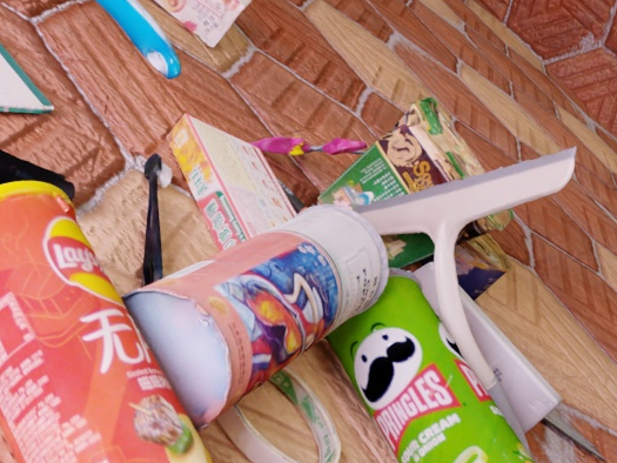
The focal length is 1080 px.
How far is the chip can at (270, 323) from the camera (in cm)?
56.0
